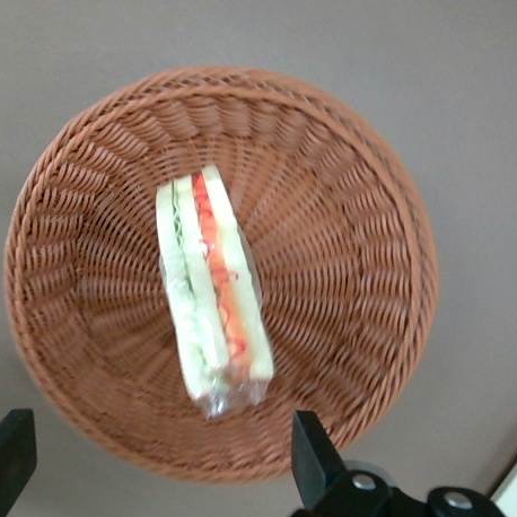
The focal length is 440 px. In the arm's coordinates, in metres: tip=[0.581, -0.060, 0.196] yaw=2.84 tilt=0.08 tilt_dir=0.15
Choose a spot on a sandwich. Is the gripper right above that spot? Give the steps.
Sandwich: pixel (210, 294)
Spot straight below the gripper: (186, 346)
Error right in the image ≈ 0.013 m
Error up in the image ≈ 0.025 m
Image right, in the arm's axes = (cos(yaw), sin(yaw)) = (cos(2.84), sin(2.84)) = (-0.955, 0.297)
Image up, in the arm's axes = (-sin(yaw), cos(yaw)) = (-0.297, -0.955)
Move = error right × image right + error up × image up = 0.013 × (-0.955, 0.297) + 0.025 × (-0.297, -0.955) = (-0.020, -0.020) m
Target = tip + move = (0.581, -0.060) + (-0.020, -0.020) = (0.561, -0.080) m
Distance to move = √((-0.020)² + (-0.020)²) = 0.028 m
Lined up (within 0.02 m)? 0.028 ≥ 0.02, so no
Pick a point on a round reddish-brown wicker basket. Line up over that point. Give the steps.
Round reddish-brown wicker basket: pixel (73, 340)
Spot straight below the gripper: (186, 346)
Error right in the image ≈ -0.099 m
Error up in the image ≈ -0.033 m
Image right, in the arm's axes = (cos(yaw), sin(yaw)) = (cos(2.84), sin(2.84)) = (-0.955, 0.297)
Image up, in the arm's axes = (-sin(yaw), cos(yaw)) = (-0.297, -0.955)
Move = error right × image right + error up × image up = -0.099 × (-0.955, 0.297) + (-0.033) × (-0.297, -0.955) = (0.104, 0.002) m
Target = tip + move = (0.581, -0.060) + (0.104, 0.002) = (0.685, -0.058) m
Distance to move = √(0.104² + 0.002²) = 0.104 m
Lined up before the move (within 0.02 m)? 0.104 ≥ 0.02, so no
